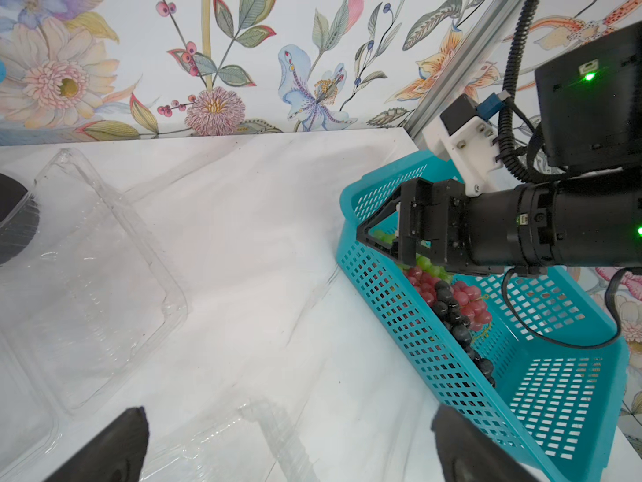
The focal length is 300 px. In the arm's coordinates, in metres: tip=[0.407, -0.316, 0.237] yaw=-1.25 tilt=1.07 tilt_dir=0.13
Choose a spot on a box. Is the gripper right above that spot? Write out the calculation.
Box: at (221, 467)
Spot straight below the gripper: (212, 449)
Gap right in the image: about 0.009 m
Gap up in the image: about -0.014 m
Image right, in the arm's axes = (cos(yaw), sin(yaw)) = (cos(-1.25), sin(-1.25)) = (0.315, -0.949)
Image up, in the arm's axes = (-sin(yaw), cos(yaw)) = (0.949, 0.315)
Move = gap right * image right + gap up * image up = 0.009 * (0.315, -0.949) + (-0.014) * (0.949, 0.315) = (-0.010, -0.013) m
Target = tip + move = (0.407, -0.316) + (-0.010, -0.013) = (0.397, -0.329) m
Distance to move = sqrt((-0.010)^2 + (-0.013)^2) = 0.016 m
Lined up (within 0.02 m)? 0.016 < 0.02, so yes
